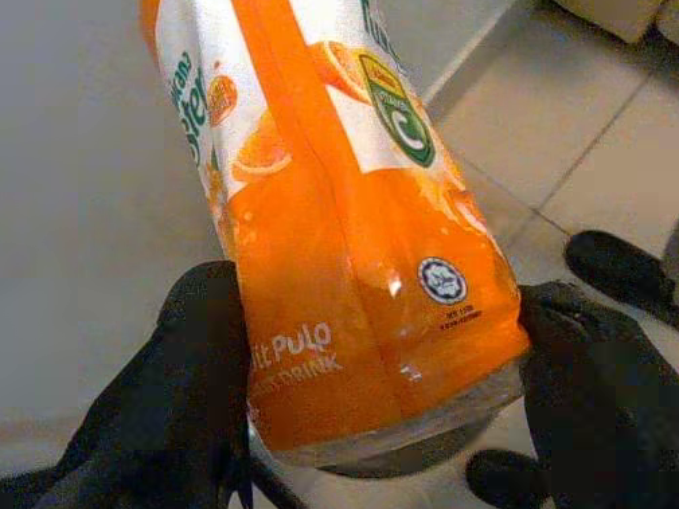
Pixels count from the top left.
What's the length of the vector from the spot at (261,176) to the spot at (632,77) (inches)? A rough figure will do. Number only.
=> 31
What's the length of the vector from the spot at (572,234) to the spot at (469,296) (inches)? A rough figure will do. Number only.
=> 26
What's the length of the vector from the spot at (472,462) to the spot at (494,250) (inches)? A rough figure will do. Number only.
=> 24
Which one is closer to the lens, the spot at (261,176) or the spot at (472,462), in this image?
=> spot at (261,176)
